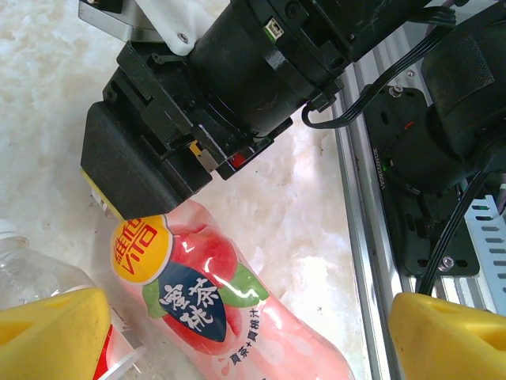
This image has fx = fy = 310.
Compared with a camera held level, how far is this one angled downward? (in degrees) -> 63
